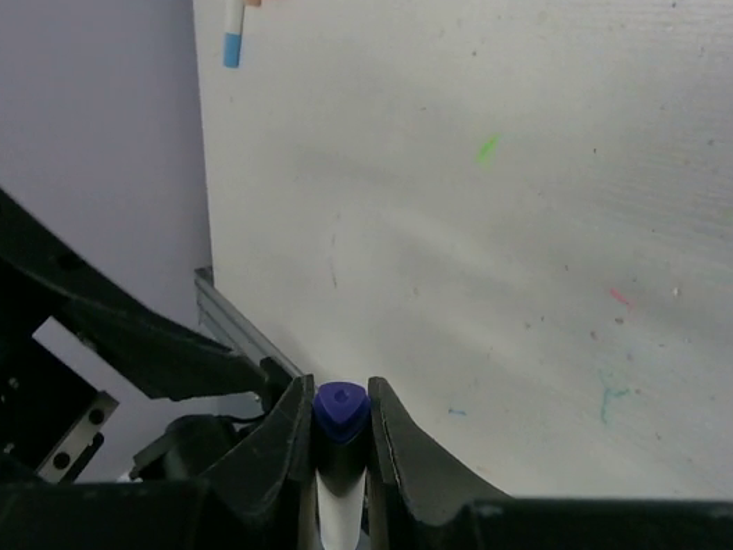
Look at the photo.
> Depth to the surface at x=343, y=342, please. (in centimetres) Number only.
43.9
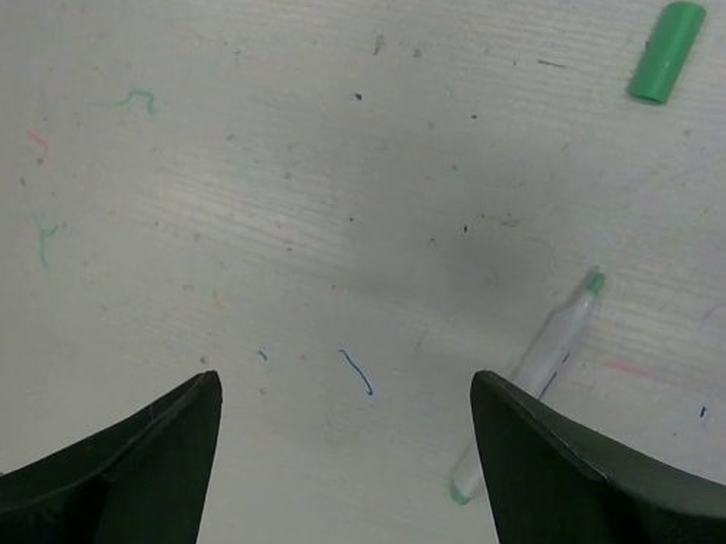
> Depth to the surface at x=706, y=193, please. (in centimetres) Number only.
19.9
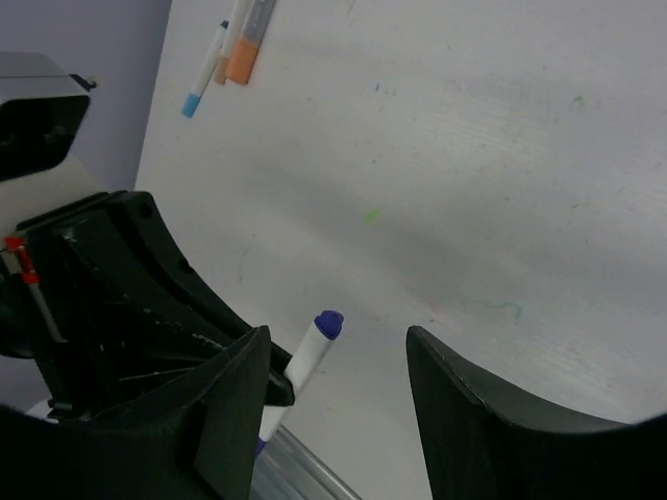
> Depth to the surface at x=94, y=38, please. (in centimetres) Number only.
51.6
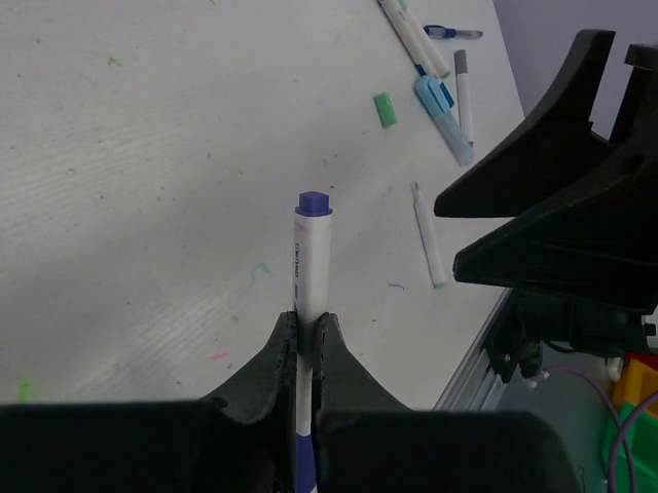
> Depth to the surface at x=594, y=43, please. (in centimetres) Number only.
19.4
